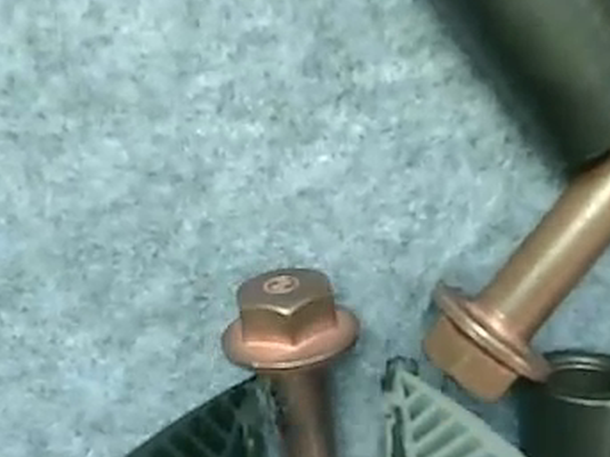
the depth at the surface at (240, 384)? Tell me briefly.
Looking through the camera, the surface at (240, 384) is about 12.2 centimeters away.
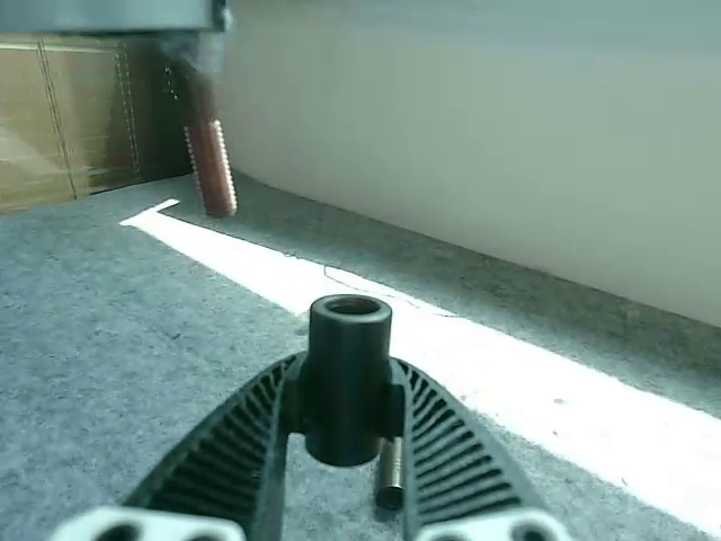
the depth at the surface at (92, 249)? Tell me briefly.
Looking through the camera, the surface at (92, 249) is about 51.6 centimeters away.
